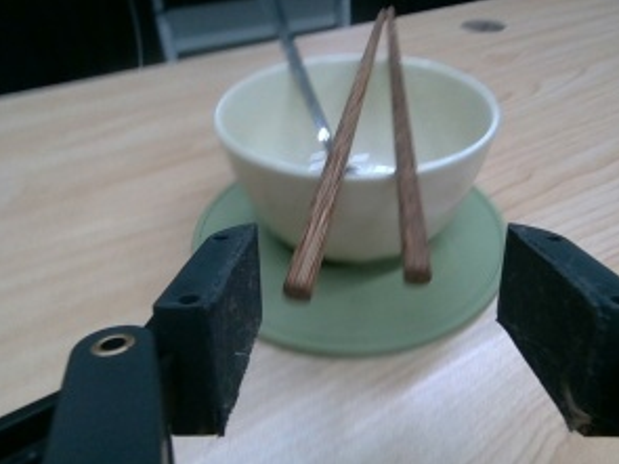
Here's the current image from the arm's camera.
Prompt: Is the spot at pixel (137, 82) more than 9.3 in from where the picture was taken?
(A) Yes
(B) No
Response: A

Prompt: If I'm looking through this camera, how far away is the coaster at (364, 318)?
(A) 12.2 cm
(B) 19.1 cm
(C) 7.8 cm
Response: B

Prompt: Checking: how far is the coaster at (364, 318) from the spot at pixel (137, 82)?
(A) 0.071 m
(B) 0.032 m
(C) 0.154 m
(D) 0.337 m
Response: D

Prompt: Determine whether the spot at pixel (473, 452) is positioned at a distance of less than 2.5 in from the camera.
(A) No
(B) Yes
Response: A

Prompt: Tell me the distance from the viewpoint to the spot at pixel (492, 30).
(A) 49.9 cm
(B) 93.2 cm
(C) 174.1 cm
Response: A

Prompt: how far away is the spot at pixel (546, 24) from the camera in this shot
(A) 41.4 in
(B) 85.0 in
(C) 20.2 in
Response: C

